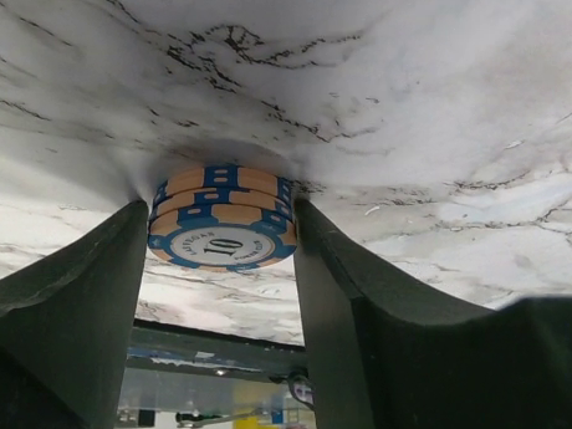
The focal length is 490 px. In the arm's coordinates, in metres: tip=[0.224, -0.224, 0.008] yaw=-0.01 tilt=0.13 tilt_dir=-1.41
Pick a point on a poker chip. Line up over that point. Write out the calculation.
Poker chip: pixel (220, 238)
Going straight down, the gripper lands at: (218, 211)
Gap right in the image: about 0.001 m
Gap up in the image: about 0.015 m (as if seen from straight overhead; perspective puts the point's pixel below the landing spot)
Image right, in the arm's axes = (cos(yaw), sin(yaw)) = (cos(-0.01), sin(-0.01)) = (1.000, -0.010)
Image up, in the arm's axes = (-sin(yaw), cos(yaw)) = (0.010, 1.000)
Move = gap right * image right + gap up * image up = 0.001 * (1.000, -0.010) + 0.015 * (0.010, 1.000) = (0.001, 0.015) m
Target = tip + move = (0.224, -0.224) + (0.001, 0.015) = (0.225, -0.209) m
Distance to move = sqrt(0.001^2 + 0.015^2) = 0.015 m
Lined up already (within 0.02 m)? 0.015 < 0.02, so yes
